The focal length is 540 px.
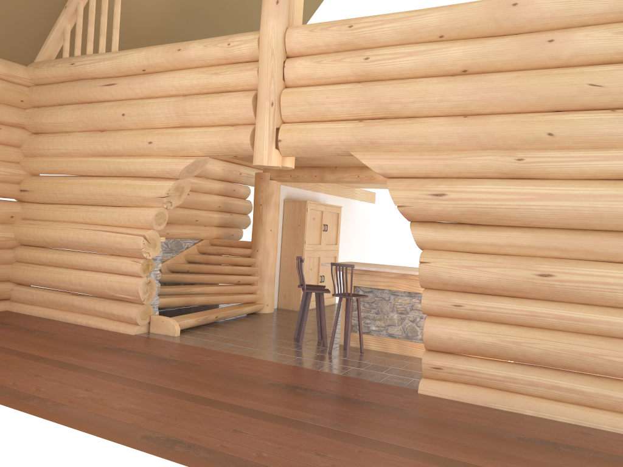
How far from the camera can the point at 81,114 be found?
29.3 feet

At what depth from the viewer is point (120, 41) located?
1064 cm

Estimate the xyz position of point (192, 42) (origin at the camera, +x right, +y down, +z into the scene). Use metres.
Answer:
(-1.77, -2.84, 8.02)

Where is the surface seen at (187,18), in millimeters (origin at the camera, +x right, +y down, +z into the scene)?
(-2603, -4521, 11342)

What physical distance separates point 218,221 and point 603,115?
26.7 ft

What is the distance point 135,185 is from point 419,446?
5936 millimetres

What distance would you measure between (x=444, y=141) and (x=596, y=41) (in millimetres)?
1790

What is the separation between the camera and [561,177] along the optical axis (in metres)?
5.67

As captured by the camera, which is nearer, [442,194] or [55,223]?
[442,194]

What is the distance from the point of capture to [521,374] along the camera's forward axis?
571cm

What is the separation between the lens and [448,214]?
20.0 ft

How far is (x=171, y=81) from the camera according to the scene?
813 cm

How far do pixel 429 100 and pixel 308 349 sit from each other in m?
3.96

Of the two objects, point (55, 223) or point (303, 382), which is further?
point (55, 223)

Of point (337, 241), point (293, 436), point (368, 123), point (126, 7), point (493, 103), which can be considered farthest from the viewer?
point (337, 241)

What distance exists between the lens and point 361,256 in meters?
16.1

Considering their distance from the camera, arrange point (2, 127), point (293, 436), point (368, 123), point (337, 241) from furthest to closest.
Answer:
point (337, 241) → point (2, 127) → point (368, 123) → point (293, 436)

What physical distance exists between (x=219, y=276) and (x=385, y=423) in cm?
625

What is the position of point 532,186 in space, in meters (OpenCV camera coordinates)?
(2.33, -0.49, 5.70)

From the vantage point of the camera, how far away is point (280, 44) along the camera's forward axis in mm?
7197

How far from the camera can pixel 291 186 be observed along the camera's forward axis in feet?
40.0

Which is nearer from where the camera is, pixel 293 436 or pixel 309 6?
pixel 293 436

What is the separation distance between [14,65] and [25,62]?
243 millimetres
